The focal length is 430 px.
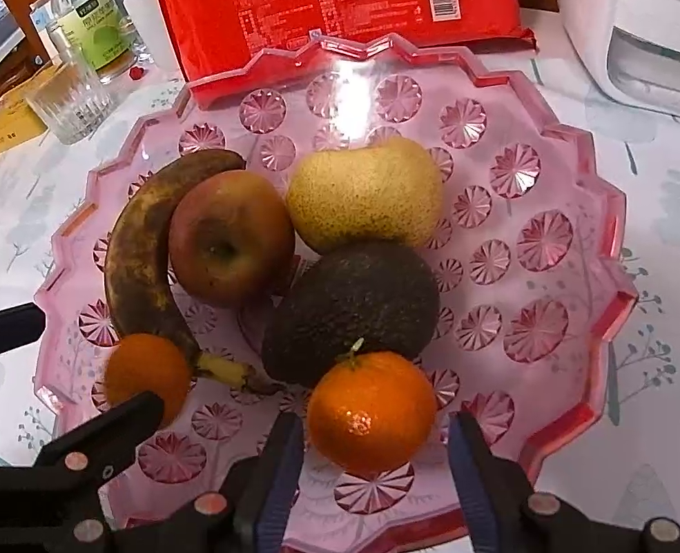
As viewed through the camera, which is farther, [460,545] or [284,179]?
[284,179]

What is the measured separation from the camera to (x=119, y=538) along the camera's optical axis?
0.07 metres

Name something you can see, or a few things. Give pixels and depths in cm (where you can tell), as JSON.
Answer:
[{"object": "spotted banana", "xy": [146, 246], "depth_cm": 19.5}, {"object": "yellow pear", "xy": [367, 197], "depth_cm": 17.3}, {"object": "pink tray", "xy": [574, 266], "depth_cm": 14.7}, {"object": "red apple", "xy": [229, 239], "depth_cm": 18.3}, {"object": "glass", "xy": [70, 104]}, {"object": "dark avocado", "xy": [353, 308], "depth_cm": 15.7}]

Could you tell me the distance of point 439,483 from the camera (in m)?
0.12

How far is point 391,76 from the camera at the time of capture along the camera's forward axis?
0.757ft

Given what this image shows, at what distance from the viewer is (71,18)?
351 millimetres

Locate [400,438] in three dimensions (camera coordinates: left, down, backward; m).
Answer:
(-0.018, 0.049, -0.120)

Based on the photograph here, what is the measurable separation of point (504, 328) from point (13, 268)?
40.2cm

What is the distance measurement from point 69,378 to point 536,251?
0.22 m

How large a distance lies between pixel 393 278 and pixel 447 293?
0.167ft

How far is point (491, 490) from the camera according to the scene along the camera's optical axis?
7.6 cm

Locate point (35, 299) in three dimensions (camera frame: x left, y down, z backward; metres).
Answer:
(0.158, 0.008, -0.176)

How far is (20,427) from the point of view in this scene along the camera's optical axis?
0.738 feet

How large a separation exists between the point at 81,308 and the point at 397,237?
0.532 ft

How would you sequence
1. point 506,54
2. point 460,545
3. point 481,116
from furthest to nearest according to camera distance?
point 506,54 → point 481,116 → point 460,545

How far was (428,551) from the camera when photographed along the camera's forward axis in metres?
0.15

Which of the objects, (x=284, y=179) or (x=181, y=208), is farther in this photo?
(x=284, y=179)

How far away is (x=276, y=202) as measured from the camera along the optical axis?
192mm
